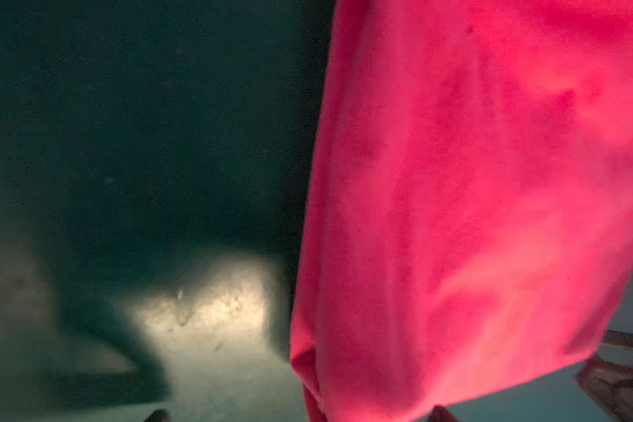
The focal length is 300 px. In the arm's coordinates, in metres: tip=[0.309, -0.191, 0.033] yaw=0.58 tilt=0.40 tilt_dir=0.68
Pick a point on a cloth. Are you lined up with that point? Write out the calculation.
Cloth: pixel (529, 100)
Spot straight below the gripper: (272, 353)
Error right in the image: about 0.088 m
Error up in the image: about 0.082 m
Image right, in the arm's axes = (cos(yaw), sin(yaw)) = (cos(0.58), sin(0.58)) = (0.836, 0.548)
Image up, in the arm's axes = (-sin(yaw), cos(yaw)) = (-0.548, 0.836)
Move = error right * image right + error up * image up = 0.088 * (0.836, 0.548) + 0.082 * (-0.548, 0.836) = (0.029, 0.117) m
Target = tip + move = (0.309, -0.191) + (0.029, 0.117) = (0.338, -0.074) m
Length of the move = sqrt(0.029^2 + 0.117^2) = 0.121 m
Lined up (within 0.02 m)? 0.121 >= 0.02, so no
